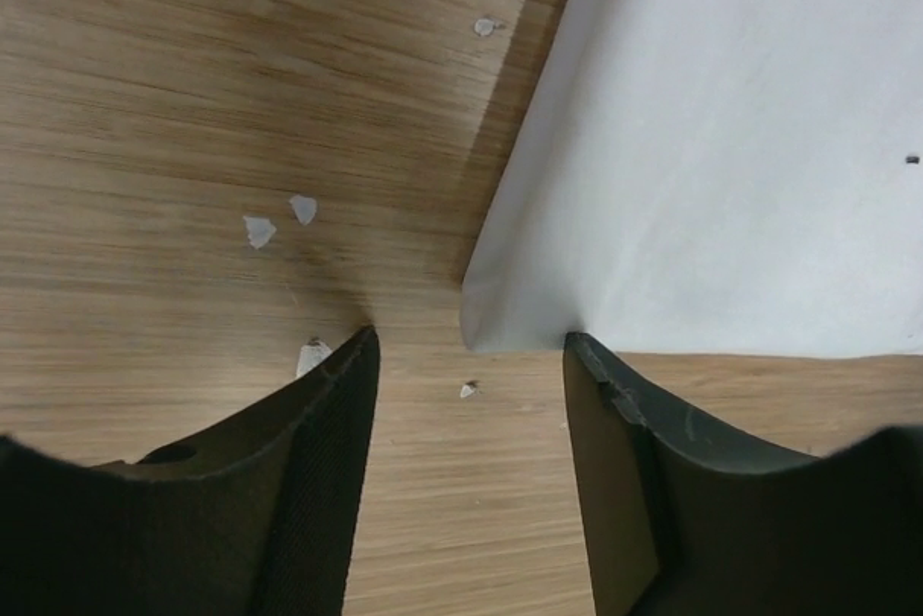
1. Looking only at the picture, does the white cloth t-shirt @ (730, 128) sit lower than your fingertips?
No.
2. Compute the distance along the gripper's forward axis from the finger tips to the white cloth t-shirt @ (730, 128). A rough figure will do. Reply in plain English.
The approach-axis offset between the TCP and the white cloth t-shirt @ (730, 128) is 1 inch.
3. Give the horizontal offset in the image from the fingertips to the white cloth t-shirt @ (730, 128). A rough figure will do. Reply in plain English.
The left/right displacement of the white cloth t-shirt @ (730, 128) relative to the tool tip is 2 inches right.
